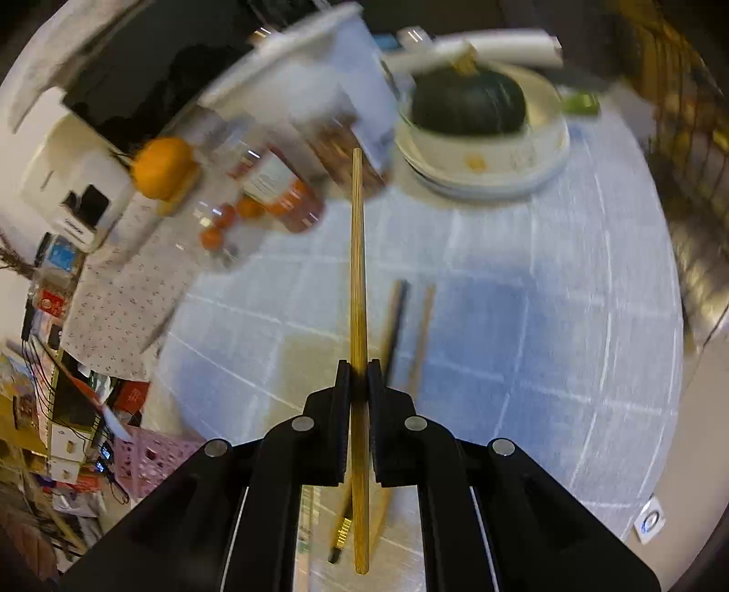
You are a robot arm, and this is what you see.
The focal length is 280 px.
distance camera to point (552, 136) - 5.8 inches
point (492, 292) distance from lens - 7.7 inches
distance camera to point (407, 405) - 3.5 inches
point (552, 136) distance from point (516, 239) - 3.7 inches
point (407, 253) distance from point (407, 405) - 6.8 inches
estimated depth of point (516, 239) - 7.9 inches
depth at point (407, 253) - 9.5 inches
